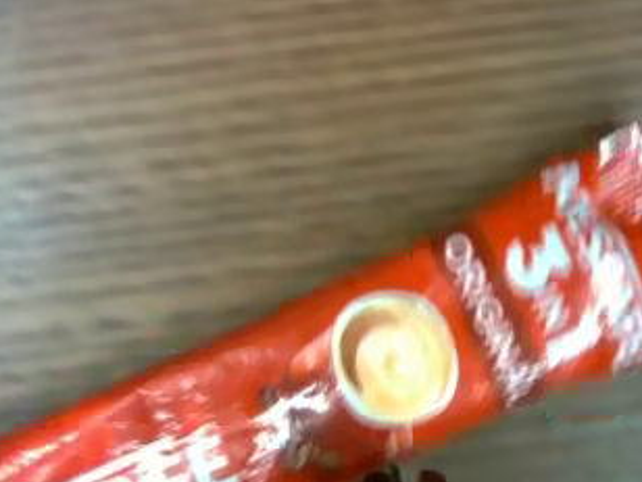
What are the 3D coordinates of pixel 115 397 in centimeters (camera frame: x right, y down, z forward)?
(-2.8, 2.2, 9.9)

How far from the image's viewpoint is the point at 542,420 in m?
0.103

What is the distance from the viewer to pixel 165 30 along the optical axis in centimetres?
9.9

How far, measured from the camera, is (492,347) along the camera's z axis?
0.088 metres

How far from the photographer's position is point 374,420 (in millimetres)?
92

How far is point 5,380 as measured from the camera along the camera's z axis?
0.105 m

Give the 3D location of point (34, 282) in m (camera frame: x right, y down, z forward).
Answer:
(-0.041, 0.006, 0.103)

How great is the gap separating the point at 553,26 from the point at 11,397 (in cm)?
9.7

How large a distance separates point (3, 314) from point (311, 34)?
0.060 meters

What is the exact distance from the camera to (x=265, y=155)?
0.100 meters

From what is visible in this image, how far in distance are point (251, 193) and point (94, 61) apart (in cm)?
2.8

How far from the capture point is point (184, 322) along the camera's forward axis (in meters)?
0.103

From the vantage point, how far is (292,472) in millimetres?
94

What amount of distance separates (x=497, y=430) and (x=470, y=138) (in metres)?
0.046

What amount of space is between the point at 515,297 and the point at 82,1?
0.072 m

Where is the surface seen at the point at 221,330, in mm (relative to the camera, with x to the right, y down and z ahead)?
(-14, 13, 103)

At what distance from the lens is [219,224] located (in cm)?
10.2

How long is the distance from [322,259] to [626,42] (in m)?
0.056
